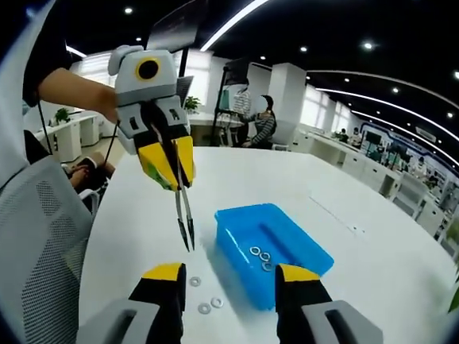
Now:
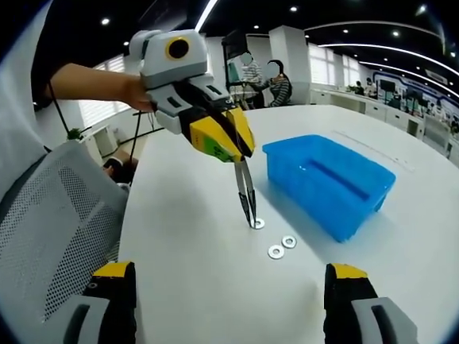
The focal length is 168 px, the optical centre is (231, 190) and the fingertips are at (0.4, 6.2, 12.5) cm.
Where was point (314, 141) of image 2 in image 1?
[267, 210]
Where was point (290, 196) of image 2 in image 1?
[229, 261]
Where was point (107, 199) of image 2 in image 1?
[70, 211]
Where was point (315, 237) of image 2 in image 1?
[241, 302]
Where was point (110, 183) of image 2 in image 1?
[75, 196]
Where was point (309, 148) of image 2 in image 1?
[261, 215]
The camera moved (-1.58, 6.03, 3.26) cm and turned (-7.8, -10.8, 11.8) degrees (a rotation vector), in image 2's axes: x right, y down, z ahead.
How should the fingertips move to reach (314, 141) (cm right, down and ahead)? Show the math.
Same point in image 1: (267, 210)
Lens distortion: too large to triangulate
Depth by eye ≈ 26.2 cm
Right of the camera ≈ 14.6 cm
Down from the camera ≈ -8.5 cm
Offset = (right, down, depth) − fingertips = (14.6, -8.5, 26.2) − (0.4, 6.2, 12.5) = (14.2, -14.7, 13.7) cm
Would closing now pinch that exact spot? no
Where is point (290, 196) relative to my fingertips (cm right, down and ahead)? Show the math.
Same point in image 1: (229, 261)
Lens distortion: too large to triangulate
Depth by eye ≈ 21.5 cm
Right of the camera ≈ 7.8 cm
Down from the camera ≈ 0.9 cm
Offset = (right, down, depth) − fingertips = (7.8, 0.9, 21.5) − (0.4, 6.2, 12.5) = (7.4, -5.3, 9.0) cm
Would closing now pinch that exact spot? no
